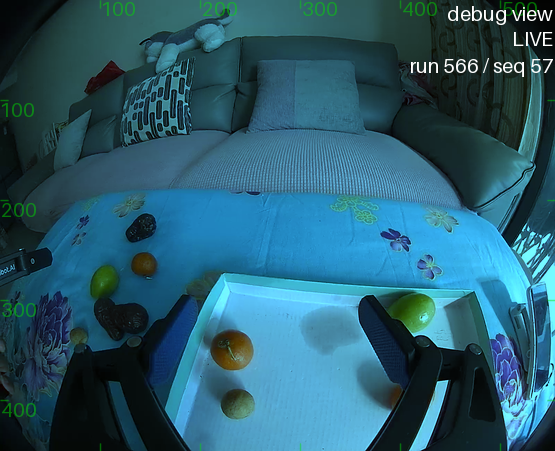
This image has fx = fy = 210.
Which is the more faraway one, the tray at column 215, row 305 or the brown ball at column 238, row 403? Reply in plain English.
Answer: The farther one is the tray.
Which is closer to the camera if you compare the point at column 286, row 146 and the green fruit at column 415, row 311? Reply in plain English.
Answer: The green fruit at column 415, row 311 is in front.
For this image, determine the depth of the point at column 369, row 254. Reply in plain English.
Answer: Its depth is about 25.2 centimetres.
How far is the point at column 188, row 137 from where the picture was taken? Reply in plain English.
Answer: Maybe 71.5 centimetres.
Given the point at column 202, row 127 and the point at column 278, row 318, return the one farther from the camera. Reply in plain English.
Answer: The point at column 202, row 127.
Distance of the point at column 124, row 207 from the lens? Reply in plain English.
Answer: The point at column 124, row 207 sits about 35.8 centimetres away.
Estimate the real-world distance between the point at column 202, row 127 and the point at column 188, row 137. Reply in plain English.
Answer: Around 14.9 centimetres.
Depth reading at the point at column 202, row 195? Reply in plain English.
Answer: Depth: 36.2 centimetres.
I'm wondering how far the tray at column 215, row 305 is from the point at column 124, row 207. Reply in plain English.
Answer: About 33.3 centimetres, straight-line.
